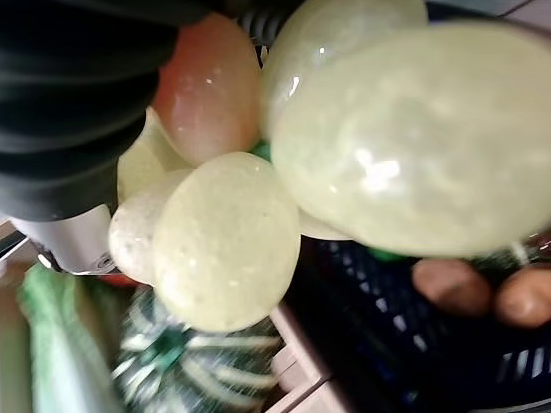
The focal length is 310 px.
When the spot at 403,148 and the spot at 421,321 are compared by distance to the camera, the closer is the spot at 403,148.
When the spot at 47,376 and the spot at 355,48 are compared by distance to the camera, the closer is the spot at 355,48.
The spot at 461,56 sits 3 inches from the camera.
Judging by eye, the spot at 205,172 is 3 inches from the camera.
Going straight from the spot at 47,376 to the spot at 90,154 covers 17 inches.
